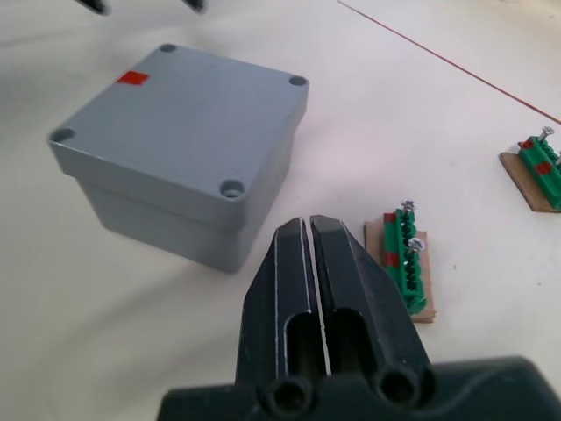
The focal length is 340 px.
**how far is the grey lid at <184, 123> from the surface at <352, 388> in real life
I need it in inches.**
3.9 inches

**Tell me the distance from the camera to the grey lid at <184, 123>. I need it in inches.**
4.7 inches

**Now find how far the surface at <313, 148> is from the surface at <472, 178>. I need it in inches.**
3.6 inches

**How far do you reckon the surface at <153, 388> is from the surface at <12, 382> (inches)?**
1.6 inches

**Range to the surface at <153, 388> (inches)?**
4.2 inches

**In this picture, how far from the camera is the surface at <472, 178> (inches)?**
7.6 inches

